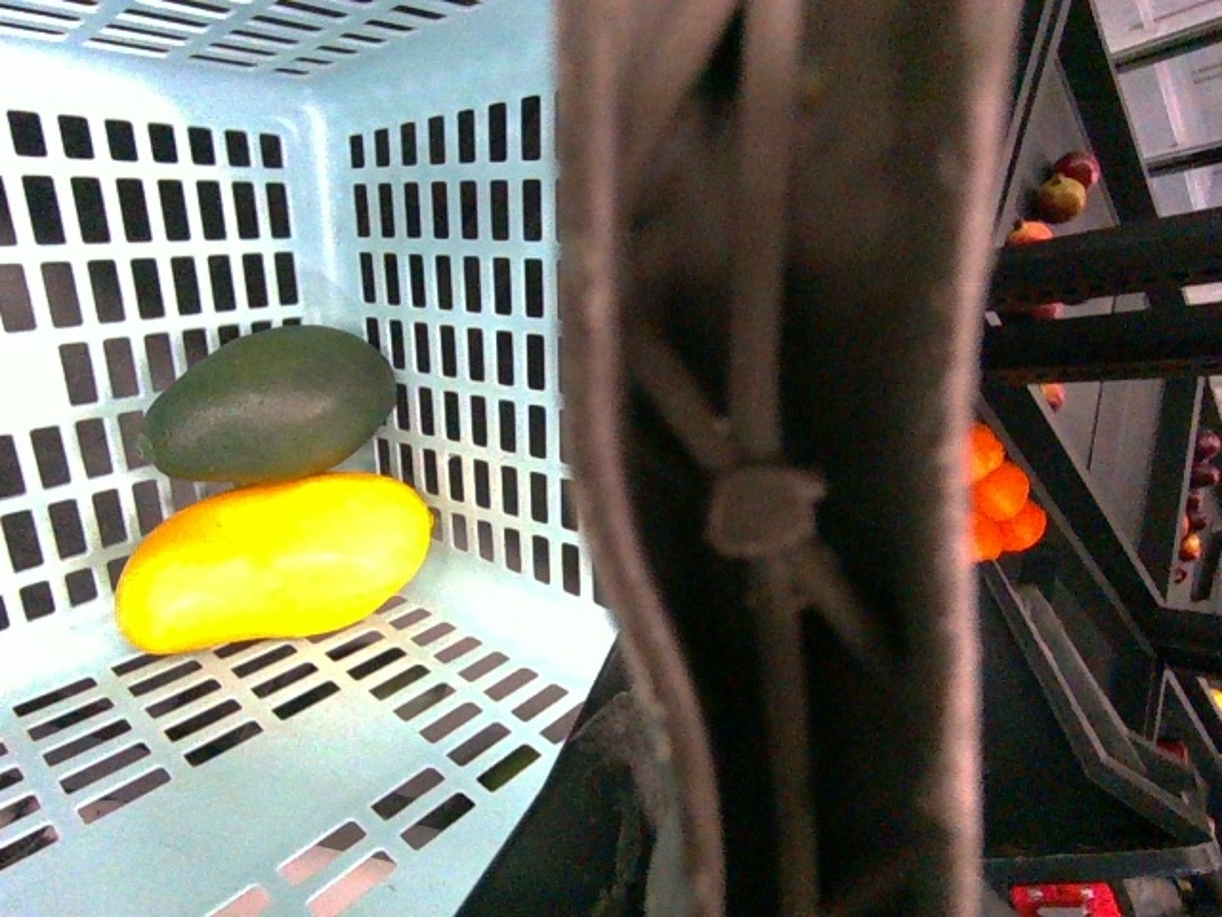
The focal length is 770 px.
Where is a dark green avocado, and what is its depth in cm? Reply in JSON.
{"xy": [270, 402], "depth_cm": 28.4}
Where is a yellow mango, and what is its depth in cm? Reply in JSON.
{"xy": [277, 558], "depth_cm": 28.8}
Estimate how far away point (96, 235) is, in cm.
27.2
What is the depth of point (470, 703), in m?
0.289
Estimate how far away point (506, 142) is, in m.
0.269
